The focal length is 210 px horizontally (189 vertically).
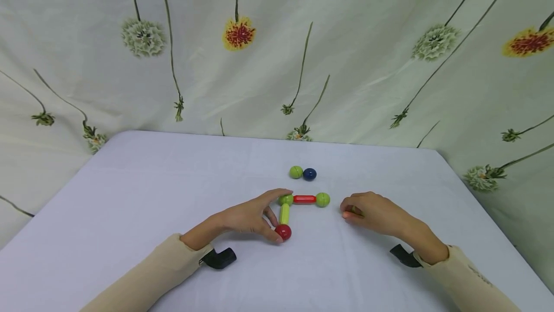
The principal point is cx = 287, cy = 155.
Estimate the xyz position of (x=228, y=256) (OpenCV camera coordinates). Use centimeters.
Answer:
(-10.2, 19.3, 36.1)

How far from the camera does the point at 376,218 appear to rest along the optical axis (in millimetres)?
377

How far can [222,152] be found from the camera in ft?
1.94

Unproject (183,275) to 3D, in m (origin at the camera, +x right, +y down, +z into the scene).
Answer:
(-0.161, 0.204, 0.323)

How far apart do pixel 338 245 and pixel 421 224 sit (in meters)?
0.16

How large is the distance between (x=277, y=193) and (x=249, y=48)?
34.4 cm

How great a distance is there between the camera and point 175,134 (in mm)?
648

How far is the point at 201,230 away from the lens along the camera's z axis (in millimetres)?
333

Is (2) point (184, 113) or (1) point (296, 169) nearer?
(1) point (296, 169)

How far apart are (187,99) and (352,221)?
537mm

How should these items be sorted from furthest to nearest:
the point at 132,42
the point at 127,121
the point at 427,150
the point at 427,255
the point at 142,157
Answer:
1. the point at 427,150
2. the point at 127,121
3. the point at 142,157
4. the point at 132,42
5. the point at 427,255

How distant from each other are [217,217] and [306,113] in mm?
375

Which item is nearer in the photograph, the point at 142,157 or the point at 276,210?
the point at 276,210

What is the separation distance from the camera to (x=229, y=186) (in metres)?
0.52

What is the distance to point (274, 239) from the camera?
0.40 metres

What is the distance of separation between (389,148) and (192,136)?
0.62 meters

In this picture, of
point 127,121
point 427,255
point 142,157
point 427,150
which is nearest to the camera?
point 427,255

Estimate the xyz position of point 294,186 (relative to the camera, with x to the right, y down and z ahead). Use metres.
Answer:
(0.018, 0.086, 0.529)

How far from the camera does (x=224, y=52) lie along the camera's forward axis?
46.0 cm

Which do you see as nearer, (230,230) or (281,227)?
(230,230)

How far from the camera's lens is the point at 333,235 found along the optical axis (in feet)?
1.45

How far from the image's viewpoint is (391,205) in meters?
0.39

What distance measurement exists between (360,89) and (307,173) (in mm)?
271
